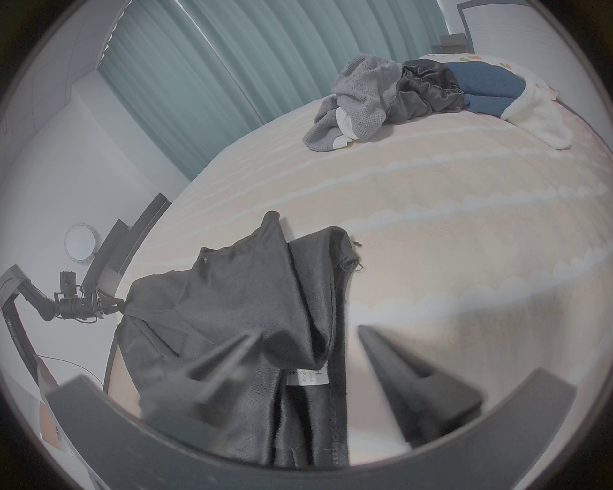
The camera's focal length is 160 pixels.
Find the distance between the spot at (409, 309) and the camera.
It's roughly 9cm from the lens.
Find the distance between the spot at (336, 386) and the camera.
It's roughly 8cm from the lens.
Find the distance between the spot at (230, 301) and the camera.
It's roughly 15cm from the lens.
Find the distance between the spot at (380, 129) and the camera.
It's roughly 23cm from the lens.
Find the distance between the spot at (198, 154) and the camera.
It's roughly 182cm from the lens.
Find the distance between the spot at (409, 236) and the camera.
It's roughly 12cm from the lens.
